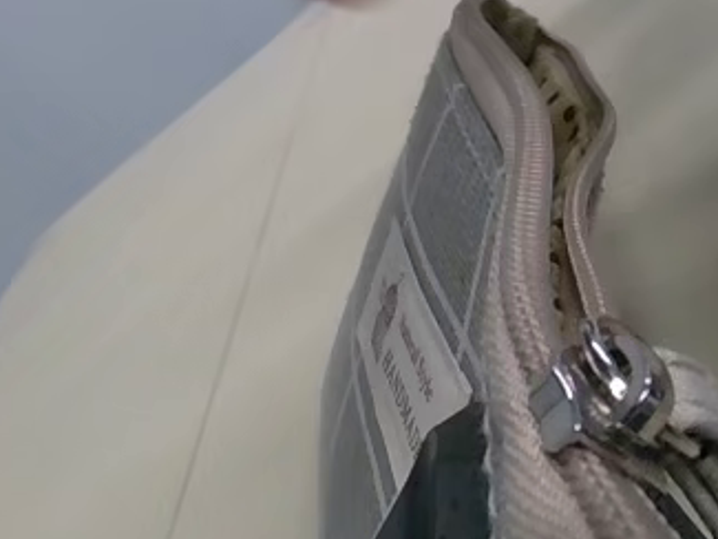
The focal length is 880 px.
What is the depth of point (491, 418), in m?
0.075
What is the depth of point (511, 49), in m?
0.136
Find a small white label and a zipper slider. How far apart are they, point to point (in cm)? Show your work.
Small white label: at (414, 370), depth ≈ 13.5 cm
Zipper slider: at (604, 398), depth ≈ 6.9 cm
Gap in the image plane ≈ 1.7 cm
Depth gap = 13.5 − 6.9 = 6.6 cm
Distance = √(gap in the image plane² + depth gap²) = √(1.7² + 6.6²) = 6.8 cm
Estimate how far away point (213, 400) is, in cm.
33.5
